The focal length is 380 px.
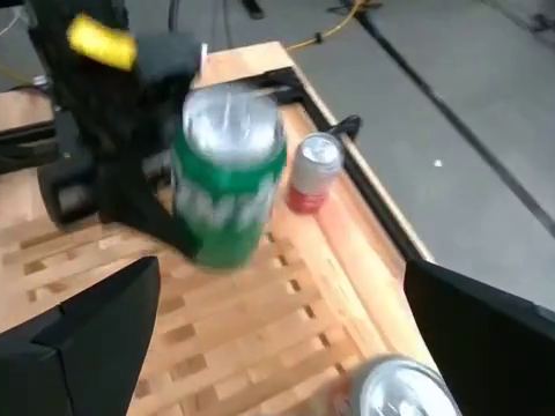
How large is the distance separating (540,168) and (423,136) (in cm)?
59.6

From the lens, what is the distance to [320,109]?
69.4 cm

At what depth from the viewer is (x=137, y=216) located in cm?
25.0

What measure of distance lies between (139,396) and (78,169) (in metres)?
0.178

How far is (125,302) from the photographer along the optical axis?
0.260ft

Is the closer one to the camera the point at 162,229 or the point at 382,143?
the point at 162,229

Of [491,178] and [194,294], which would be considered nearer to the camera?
[194,294]

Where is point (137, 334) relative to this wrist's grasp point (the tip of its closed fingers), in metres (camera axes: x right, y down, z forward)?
(-0.037, 0.011, -0.024)

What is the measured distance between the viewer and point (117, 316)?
0.075 metres

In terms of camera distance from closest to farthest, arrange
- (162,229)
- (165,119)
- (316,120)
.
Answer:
(162,229), (165,119), (316,120)

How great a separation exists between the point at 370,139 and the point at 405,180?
10.88 inches

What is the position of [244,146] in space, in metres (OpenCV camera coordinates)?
(-0.017, -0.031, 0.188)

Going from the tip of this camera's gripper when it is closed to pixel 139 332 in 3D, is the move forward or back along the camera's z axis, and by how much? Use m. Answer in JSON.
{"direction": "back", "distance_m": 0.022}

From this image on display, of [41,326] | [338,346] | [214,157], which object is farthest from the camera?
[338,346]

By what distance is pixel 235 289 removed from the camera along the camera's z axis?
1.109 feet

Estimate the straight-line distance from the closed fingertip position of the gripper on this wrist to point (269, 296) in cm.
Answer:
23.9

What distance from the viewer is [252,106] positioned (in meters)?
0.203

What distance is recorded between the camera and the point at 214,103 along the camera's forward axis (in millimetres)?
195

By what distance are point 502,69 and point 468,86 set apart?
328mm

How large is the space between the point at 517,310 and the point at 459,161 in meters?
2.012

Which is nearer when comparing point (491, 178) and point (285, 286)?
point (285, 286)

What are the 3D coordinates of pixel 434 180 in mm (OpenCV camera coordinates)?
(732, -128, 1798)

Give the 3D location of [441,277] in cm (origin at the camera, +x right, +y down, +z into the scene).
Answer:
(3.9, 1.7, 9.3)

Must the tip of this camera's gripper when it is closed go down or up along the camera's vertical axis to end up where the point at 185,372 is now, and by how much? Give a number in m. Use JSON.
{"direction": "down", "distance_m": 0.114}

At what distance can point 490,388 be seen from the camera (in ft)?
0.252

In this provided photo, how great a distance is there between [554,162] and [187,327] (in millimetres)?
2254

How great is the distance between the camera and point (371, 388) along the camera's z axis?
0.633 ft
